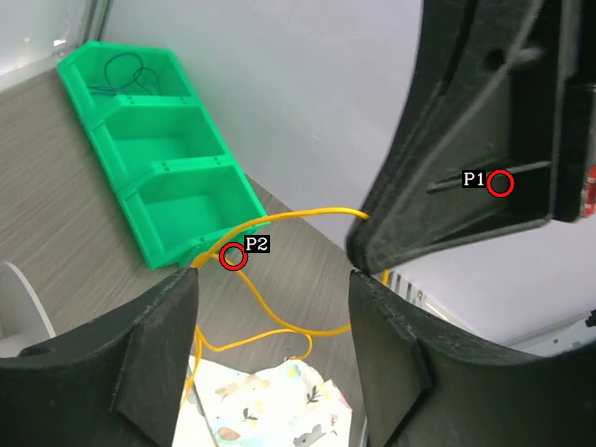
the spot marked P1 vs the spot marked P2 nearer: The spot marked P1.
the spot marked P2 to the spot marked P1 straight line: 50.7 cm.
